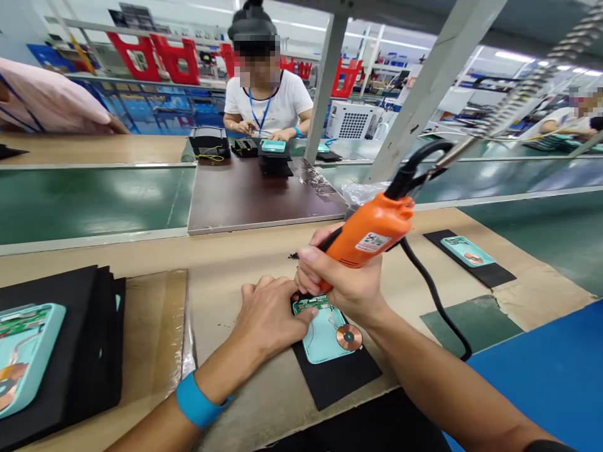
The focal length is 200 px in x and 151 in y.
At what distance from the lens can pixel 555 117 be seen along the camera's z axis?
7.060 feet

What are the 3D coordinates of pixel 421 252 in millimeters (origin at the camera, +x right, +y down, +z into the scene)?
(291, 85, 470)

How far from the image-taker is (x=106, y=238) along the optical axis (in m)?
0.427

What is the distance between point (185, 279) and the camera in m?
0.347

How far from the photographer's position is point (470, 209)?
661 mm

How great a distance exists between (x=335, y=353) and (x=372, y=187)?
0.419 m

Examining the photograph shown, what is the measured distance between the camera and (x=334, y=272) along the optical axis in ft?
0.548

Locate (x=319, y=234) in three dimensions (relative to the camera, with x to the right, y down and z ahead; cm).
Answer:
(1.8, 1.1, 19.3)

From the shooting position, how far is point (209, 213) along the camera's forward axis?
65.73 inches

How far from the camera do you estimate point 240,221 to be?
6.733 ft

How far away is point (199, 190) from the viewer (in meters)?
1.562

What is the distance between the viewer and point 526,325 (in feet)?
1.142

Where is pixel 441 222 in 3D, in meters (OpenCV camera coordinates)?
(0.418, -0.014, 0.576)
